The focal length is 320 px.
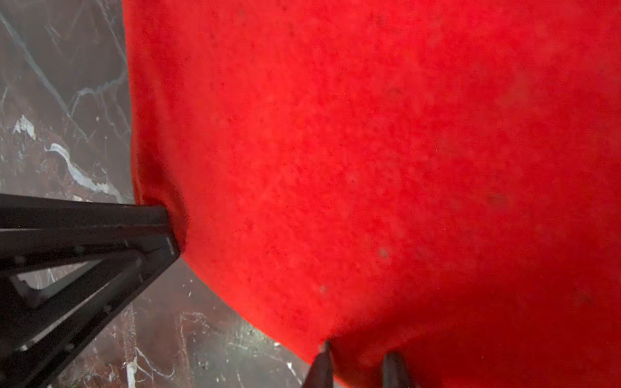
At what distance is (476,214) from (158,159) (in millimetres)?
132

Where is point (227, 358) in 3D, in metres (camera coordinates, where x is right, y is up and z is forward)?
(-0.038, -0.073, 0.163)

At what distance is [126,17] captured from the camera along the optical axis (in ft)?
0.46

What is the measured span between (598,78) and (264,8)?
0.287 ft

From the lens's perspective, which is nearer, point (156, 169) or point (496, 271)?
point (496, 271)

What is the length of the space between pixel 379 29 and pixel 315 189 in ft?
0.15

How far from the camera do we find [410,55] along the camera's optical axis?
0.243ft

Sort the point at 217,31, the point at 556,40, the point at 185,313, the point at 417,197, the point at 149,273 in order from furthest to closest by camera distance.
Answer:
the point at 185,313 > the point at 149,273 > the point at 217,31 > the point at 417,197 > the point at 556,40

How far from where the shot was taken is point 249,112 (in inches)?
4.31

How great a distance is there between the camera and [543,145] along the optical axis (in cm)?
6.1

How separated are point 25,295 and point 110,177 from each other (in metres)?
0.08

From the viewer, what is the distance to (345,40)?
83mm

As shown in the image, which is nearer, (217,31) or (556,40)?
(556,40)

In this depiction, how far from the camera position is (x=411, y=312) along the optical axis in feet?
0.28

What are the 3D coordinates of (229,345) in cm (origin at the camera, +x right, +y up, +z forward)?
(-3.6, -6.6, 16.0)

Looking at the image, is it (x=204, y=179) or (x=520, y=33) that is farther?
(x=204, y=179)

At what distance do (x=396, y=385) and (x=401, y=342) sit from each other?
0.01 meters

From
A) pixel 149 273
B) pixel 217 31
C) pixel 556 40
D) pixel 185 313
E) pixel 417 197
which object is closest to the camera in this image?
pixel 556 40

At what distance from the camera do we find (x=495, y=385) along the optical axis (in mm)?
74

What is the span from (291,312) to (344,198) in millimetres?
44

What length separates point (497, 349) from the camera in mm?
72

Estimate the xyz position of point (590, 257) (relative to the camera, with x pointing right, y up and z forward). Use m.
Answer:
(0.057, -0.012, 0.059)

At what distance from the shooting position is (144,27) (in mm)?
135
